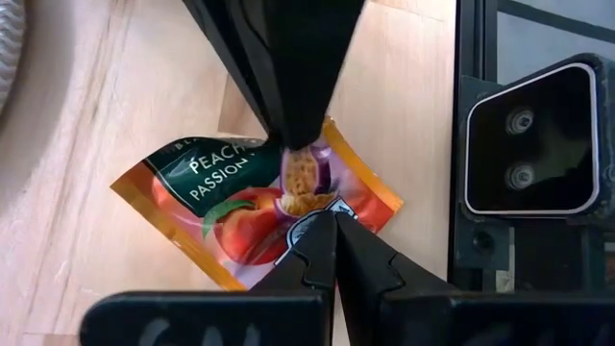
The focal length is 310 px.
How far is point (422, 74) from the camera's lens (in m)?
0.178

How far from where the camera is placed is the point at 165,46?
0.511 ft

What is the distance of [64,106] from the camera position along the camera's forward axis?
0.145 metres

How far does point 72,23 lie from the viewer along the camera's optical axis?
0.148 metres

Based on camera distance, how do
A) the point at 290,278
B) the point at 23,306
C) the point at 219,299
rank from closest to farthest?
1. the point at 219,299
2. the point at 290,278
3. the point at 23,306

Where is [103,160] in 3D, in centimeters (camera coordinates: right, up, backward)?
(-9.8, 0.8, -14.6)

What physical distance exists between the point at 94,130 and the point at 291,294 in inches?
6.04

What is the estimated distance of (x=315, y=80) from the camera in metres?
0.083

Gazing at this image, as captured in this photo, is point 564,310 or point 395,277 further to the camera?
point 395,277

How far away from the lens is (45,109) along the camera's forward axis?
14.3 cm

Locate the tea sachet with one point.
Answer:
[252, 208]

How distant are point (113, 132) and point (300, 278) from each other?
13.2 centimetres

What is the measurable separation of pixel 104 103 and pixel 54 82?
2.3cm

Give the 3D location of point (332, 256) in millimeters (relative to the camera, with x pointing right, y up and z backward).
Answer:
(5, -19, -74)

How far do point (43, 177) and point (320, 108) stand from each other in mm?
135

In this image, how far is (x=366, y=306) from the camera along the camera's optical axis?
6.8 centimetres

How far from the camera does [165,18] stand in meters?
0.157

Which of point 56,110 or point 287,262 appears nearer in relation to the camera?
point 287,262
